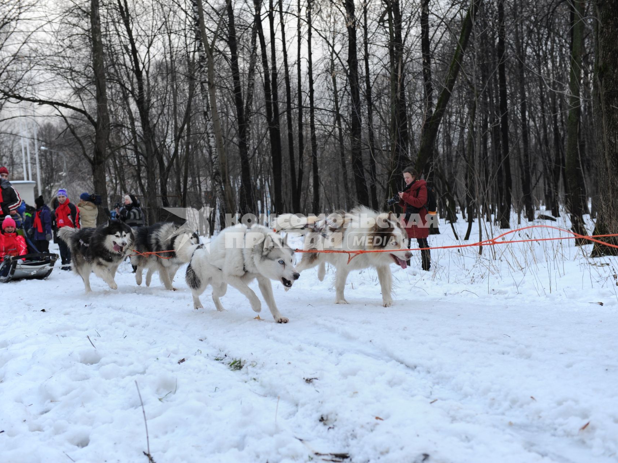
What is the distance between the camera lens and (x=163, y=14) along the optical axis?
1464 cm

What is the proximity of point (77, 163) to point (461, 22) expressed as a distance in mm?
23868

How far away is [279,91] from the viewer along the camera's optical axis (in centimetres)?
2211

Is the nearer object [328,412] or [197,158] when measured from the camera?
[328,412]

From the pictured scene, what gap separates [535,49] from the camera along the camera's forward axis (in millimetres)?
17451

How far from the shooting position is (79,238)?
26.4ft

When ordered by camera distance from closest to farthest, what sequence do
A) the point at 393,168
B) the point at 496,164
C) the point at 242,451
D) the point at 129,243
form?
1. the point at 242,451
2. the point at 129,243
3. the point at 393,168
4. the point at 496,164

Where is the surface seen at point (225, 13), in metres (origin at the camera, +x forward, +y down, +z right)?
(14.73, -7.39, -2.81)

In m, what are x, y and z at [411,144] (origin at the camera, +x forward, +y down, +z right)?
(13.91, -2.75, 3.25)

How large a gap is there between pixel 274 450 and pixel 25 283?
9.03 metres

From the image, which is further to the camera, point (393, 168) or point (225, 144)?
point (225, 144)

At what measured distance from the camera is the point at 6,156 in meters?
43.7

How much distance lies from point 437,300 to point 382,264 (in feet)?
3.08

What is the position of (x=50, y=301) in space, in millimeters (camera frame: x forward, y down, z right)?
(6859, 1117, -4102)

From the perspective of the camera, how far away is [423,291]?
6827 millimetres

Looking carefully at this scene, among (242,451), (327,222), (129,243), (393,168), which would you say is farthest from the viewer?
(393,168)

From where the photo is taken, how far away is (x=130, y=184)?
1214 inches

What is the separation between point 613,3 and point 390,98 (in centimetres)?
522

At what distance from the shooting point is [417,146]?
55.2 feet

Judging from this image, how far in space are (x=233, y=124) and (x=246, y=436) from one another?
1758 cm

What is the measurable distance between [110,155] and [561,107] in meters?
20.5

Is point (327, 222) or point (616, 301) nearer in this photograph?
point (616, 301)

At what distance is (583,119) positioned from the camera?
22.7 meters
